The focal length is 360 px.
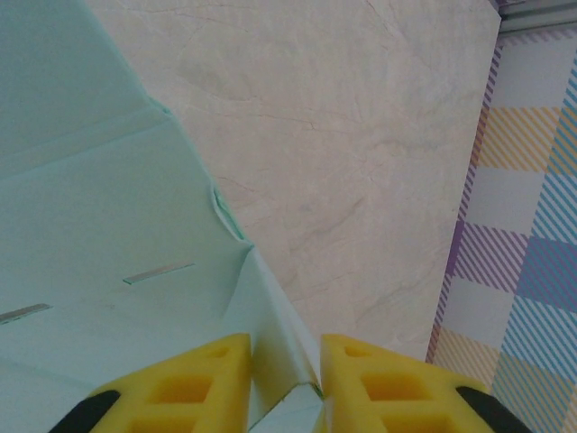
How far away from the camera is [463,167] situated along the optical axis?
1.528ft

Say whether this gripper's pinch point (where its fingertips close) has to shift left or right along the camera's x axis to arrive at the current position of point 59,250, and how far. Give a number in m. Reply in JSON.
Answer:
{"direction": "left", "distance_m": 0.101}

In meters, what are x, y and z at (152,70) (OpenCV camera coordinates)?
(-0.064, -0.072, 0.172)

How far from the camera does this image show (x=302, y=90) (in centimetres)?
24.2

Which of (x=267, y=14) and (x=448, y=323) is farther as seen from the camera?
(x=448, y=323)

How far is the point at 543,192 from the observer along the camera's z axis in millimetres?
474

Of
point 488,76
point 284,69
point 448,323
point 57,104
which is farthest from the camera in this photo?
point 448,323

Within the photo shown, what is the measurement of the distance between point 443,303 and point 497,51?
1.264ft

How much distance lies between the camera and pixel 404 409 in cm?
5.7

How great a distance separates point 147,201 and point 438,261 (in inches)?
16.15

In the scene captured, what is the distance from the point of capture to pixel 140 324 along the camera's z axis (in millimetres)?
189

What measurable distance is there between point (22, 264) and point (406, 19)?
0.33 m

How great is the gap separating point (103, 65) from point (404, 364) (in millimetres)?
166

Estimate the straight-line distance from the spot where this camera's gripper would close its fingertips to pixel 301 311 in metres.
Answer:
0.20

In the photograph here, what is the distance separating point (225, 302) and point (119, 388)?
16.5 centimetres

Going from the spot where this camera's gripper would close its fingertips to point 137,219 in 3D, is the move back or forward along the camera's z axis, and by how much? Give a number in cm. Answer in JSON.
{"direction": "forward", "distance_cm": 8.6}

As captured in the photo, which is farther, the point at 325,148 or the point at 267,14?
the point at 325,148

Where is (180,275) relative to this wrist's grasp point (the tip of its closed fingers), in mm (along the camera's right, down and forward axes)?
(-59, -2, 109)

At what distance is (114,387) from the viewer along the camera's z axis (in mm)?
64

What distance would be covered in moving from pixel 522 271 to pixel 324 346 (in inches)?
20.55

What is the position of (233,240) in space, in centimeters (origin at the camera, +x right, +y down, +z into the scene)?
(-3.2, 1.4, 22.3)

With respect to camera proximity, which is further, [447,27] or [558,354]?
[558,354]

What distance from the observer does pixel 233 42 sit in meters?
0.20

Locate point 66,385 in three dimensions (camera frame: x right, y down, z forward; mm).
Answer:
(-106, 82, 172)

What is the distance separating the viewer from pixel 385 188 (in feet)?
1.12

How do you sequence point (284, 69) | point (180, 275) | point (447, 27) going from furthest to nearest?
point (447, 27)
point (284, 69)
point (180, 275)

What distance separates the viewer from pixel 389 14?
0.29m
